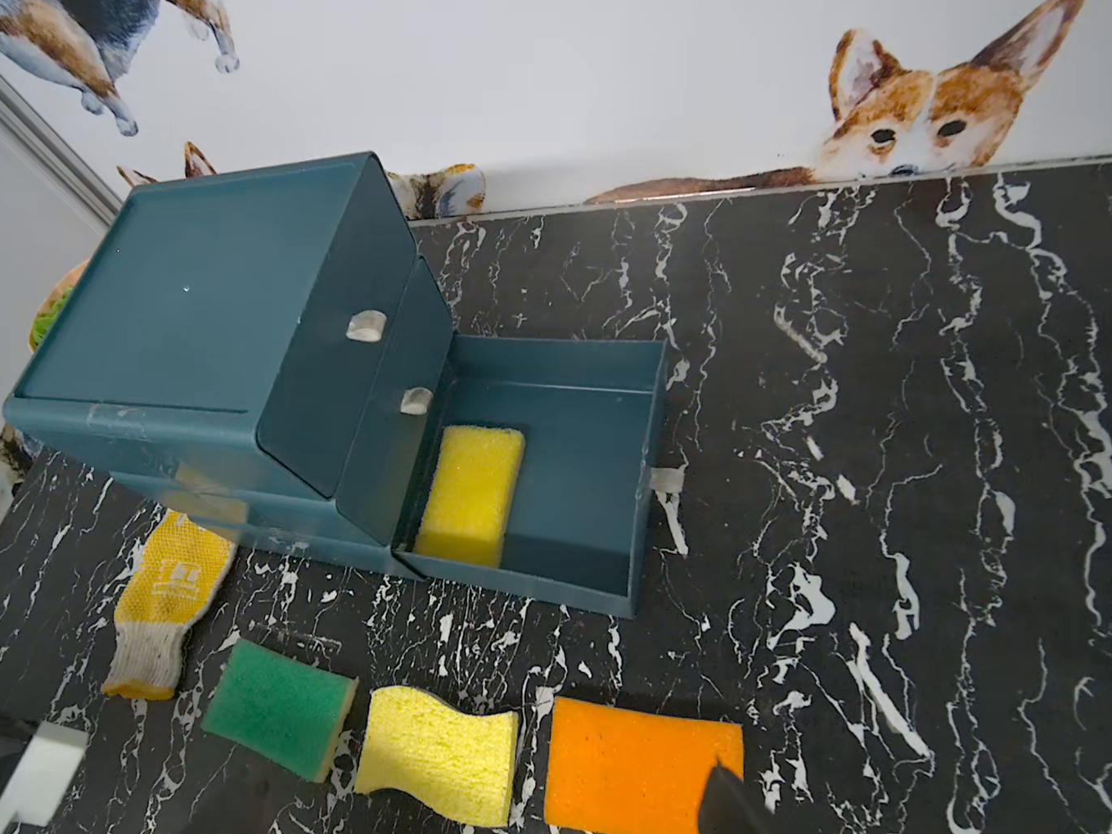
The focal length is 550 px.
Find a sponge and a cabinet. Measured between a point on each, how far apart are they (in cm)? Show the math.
Sponge: at (473, 486), depth ≈ 45.1 cm
Cabinet: at (182, 308), depth ≈ 32.5 cm
Difference in the image plane ≈ 19.6 cm
Depth difference = 45.1 - 32.5 = 12.6 cm
Straight-line distance = √(difference in the image plane² + depth difference²) = √(19.6² + 12.6²) = 23.3 cm
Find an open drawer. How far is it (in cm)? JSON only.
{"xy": [581, 480], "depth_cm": 44.7}
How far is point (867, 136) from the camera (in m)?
0.478
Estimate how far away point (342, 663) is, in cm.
44.9
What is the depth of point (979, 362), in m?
0.392
